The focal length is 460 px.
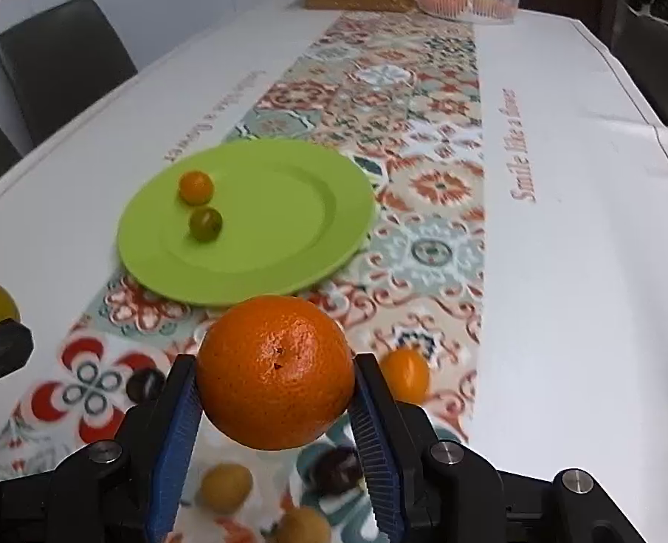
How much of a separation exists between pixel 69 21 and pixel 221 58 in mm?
603

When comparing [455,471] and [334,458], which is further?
[334,458]

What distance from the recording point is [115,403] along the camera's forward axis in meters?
0.263

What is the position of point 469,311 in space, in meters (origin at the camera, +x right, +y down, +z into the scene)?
(0.096, 0.029, 0.311)

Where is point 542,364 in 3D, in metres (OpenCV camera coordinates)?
(0.139, 0.062, 0.276)

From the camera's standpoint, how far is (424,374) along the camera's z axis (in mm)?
251

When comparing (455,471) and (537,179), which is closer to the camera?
(455,471)

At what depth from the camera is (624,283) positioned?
320 millimetres

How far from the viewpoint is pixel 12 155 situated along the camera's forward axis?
2.499ft

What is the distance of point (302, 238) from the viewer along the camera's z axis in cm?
36.2

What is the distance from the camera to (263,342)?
0.105 meters

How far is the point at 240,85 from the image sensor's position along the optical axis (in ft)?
2.033

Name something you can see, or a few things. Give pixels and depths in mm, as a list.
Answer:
- small green fruit (206, 224): 352 mm
- green plate (291, 244): 356 mm
- small orange fruit (196, 187): 388 mm

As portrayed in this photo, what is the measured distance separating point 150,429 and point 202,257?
11.06 inches

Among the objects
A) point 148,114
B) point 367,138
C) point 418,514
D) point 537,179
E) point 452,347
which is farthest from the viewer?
point 148,114

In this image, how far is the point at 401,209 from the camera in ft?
1.288

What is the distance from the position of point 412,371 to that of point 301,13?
94.3 centimetres

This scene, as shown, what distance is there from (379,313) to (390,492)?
0.777ft
